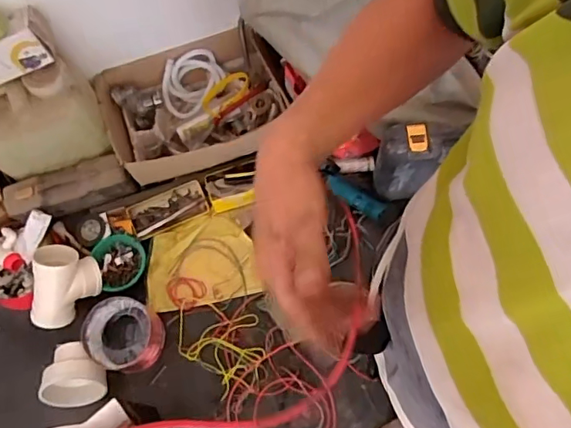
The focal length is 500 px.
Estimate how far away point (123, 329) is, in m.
1.325
